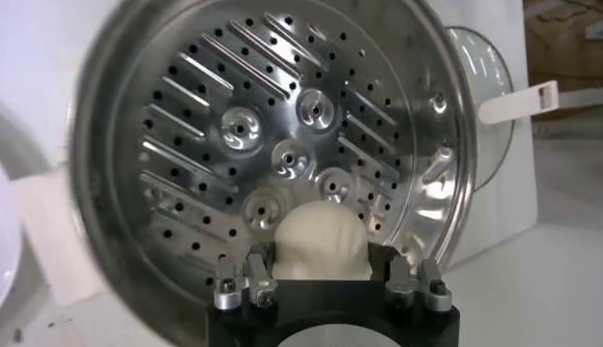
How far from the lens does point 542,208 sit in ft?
2.400

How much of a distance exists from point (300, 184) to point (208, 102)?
0.105m

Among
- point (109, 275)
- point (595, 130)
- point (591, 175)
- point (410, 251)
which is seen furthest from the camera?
point (595, 130)

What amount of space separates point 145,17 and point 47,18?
232 mm

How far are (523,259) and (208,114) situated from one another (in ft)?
1.965

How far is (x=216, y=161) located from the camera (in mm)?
262

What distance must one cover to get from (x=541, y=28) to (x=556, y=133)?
71.9 cm

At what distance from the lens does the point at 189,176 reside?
25.6 centimetres

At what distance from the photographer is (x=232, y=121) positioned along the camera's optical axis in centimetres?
26.3

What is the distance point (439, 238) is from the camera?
277 mm

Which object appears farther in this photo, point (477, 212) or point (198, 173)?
point (477, 212)

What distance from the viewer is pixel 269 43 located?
0.271 m

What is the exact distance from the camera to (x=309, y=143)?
0.291 metres

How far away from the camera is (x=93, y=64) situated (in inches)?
6.78

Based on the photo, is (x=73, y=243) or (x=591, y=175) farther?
(x=591, y=175)

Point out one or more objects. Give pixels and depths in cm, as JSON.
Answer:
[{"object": "perforated tray", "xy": [256, 142], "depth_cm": 27.2}]

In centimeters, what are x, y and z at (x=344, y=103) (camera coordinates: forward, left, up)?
(30.3, -4.1, 6.7)

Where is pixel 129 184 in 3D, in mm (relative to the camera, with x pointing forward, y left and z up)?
(240, 131, -8)
